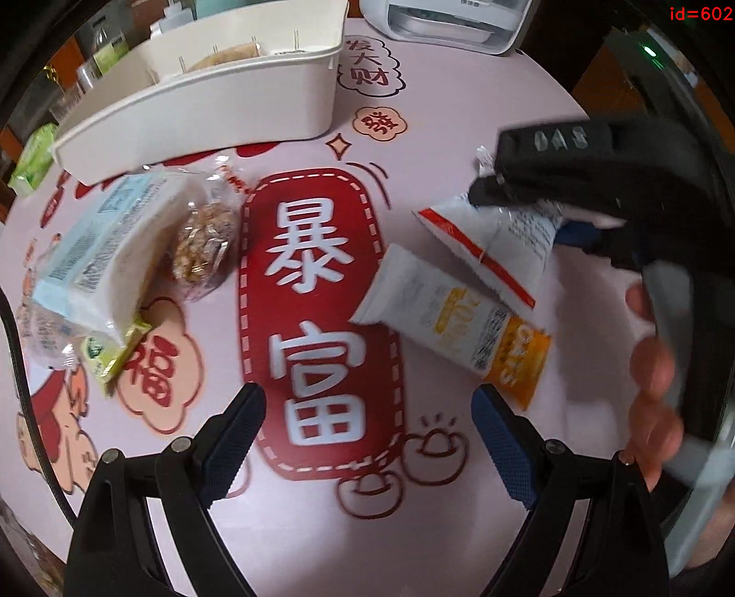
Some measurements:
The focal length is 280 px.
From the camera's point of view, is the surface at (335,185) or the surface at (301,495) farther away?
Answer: surface at (335,185)
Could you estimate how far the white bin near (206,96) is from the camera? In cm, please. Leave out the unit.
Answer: 13.2
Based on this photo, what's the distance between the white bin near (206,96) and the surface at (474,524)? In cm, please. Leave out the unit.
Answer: 34.6
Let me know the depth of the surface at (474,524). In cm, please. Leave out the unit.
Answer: 13.7
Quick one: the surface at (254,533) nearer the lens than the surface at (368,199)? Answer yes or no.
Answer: yes
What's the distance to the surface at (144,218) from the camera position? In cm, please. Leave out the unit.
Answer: 13.1
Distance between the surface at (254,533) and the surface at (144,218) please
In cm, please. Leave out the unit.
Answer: 20.9
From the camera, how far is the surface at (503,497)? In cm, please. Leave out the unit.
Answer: 14.3
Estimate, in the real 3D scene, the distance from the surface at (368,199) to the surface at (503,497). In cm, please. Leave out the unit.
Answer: 22.8
